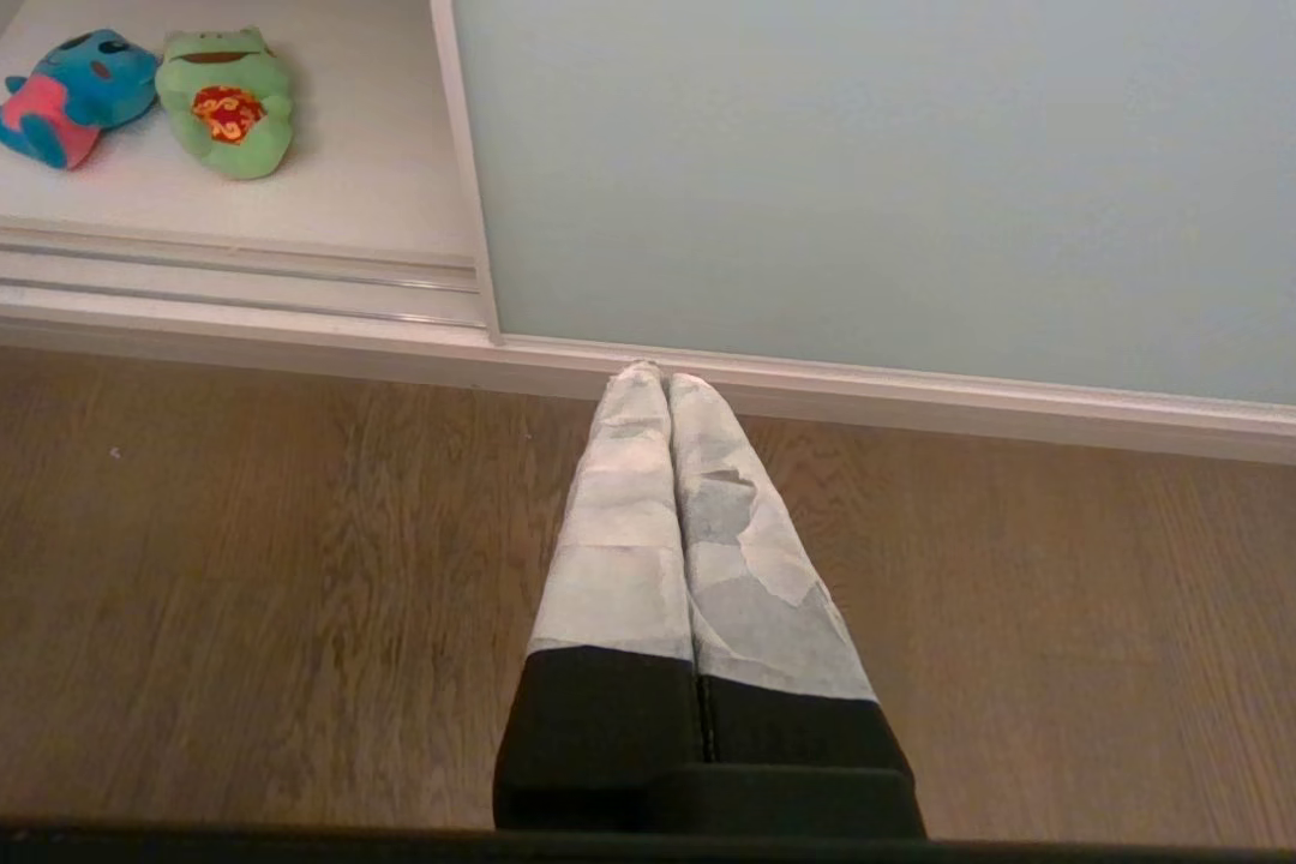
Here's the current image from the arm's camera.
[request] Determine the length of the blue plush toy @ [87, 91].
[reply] around 16.9 cm
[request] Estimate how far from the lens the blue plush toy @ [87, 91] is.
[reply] Around 75.4 cm.
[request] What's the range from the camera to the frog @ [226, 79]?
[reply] Approximately 76.0 cm.
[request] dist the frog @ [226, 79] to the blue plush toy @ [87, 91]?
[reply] About 13.6 cm apart.
